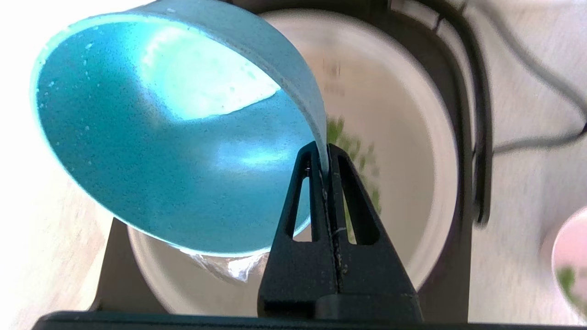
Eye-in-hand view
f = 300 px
How far is the spot at pixel (19, 129) located from the blue bowl at (152, 146)? 51.7 centimeters.
Depth reading at the blue bowl at (152, 146)? 15.8 centimeters.
depth from camera for the spot at pixel (228, 108) 16.3 centimeters.
How long would a straight line from the spot at pixel (244, 142) to the spot at pixel (228, 108) be? 2.1 centimeters.
For the spot at pixel (453, 308) and the spot at pixel (19, 129), whose distance to the camera is larger? The spot at pixel (19, 129).
Tell me the distance from the camera to the spot at pixel (246, 90). 15.5 centimeters.
Estimate the camera's range to the spot at pixel (59, 103). 11.2 centimeters.
If you measured straight from the spot at pixel (246, 90) to the spot at pixel (59, 103) with a ruler, what would you get? 7.9 centimeters.
